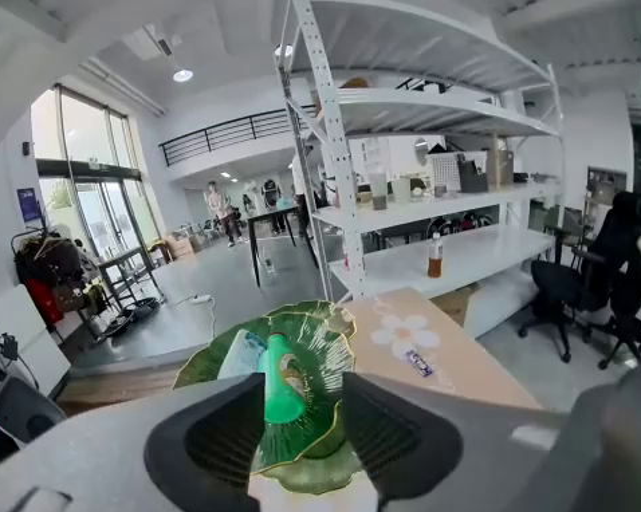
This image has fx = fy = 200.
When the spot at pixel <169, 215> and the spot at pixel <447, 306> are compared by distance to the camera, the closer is the spot at pixel <447, 306>.
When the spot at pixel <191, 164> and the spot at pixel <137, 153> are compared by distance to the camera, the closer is the spot at pixel <137, 153>.
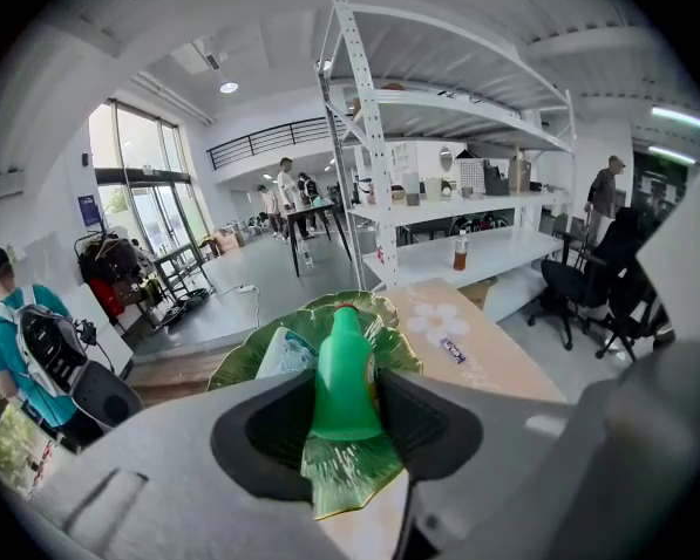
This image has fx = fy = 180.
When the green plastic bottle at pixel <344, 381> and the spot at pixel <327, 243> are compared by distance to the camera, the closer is the green plastic bottle at pixel <344, 381>.
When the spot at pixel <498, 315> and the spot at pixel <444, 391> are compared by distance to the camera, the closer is the spot at pixel <444, 391>.
